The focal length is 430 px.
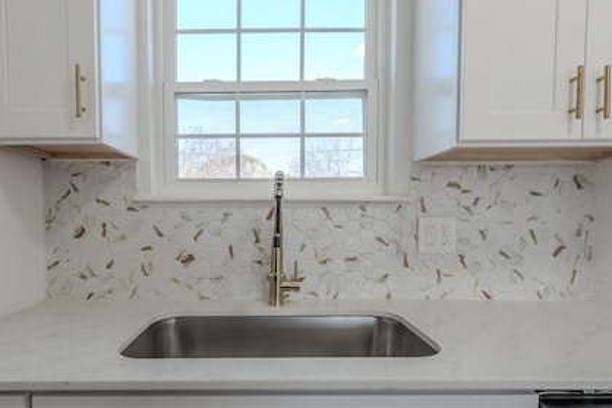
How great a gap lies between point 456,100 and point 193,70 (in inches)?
37.7

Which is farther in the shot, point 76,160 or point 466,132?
point 76,160

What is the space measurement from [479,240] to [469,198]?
0.16 m

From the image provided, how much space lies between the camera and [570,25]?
1.23 meters

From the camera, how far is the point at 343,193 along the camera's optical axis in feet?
5.35

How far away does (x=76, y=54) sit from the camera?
1.15 m

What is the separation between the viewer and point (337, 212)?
5.14ft

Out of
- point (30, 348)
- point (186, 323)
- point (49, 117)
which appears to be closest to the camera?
point (30, 348)

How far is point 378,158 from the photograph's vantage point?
166 centimetres

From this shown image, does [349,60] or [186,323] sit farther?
[349,60]

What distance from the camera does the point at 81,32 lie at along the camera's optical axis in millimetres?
1148

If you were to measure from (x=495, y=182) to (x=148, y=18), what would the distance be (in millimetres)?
1365

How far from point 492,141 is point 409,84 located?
47 cm

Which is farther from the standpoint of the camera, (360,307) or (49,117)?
(360,307)

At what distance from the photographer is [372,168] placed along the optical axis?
65.2 inches

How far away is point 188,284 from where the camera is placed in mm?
1522

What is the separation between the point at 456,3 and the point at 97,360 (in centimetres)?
127

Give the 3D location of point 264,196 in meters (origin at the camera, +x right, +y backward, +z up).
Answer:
(-0.16, -1.58, 0.02)

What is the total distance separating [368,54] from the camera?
1.69m

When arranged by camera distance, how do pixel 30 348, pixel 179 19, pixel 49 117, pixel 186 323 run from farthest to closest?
pixel 179 19
pixel 186 323
pixel 49 117
pixel 30 348

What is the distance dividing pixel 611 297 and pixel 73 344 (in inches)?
66.6

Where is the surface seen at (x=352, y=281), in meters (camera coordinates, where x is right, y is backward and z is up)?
(0.17, -1.56, -0.29)

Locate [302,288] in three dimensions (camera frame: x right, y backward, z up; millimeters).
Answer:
(-15, -1552, -311)
